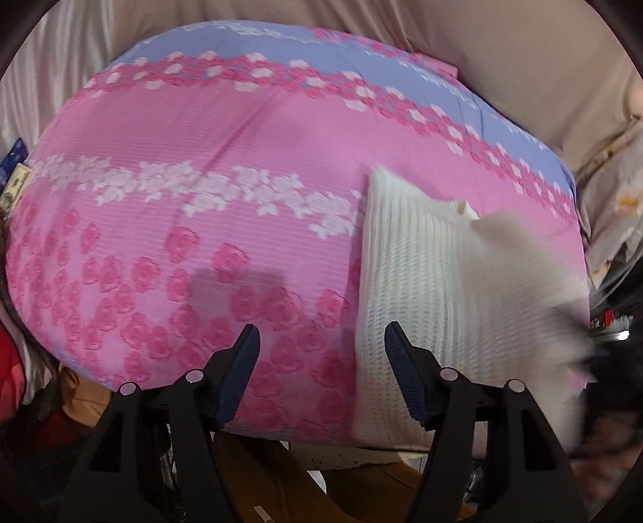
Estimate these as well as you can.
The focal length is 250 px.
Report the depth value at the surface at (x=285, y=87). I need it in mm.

317 mm

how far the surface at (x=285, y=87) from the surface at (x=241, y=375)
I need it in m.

0.396 m

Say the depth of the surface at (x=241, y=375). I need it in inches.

3.4 in

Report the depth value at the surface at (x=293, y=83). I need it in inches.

12.8 in

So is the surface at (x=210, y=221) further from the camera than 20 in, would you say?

no

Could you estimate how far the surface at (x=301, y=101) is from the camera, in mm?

311 mm

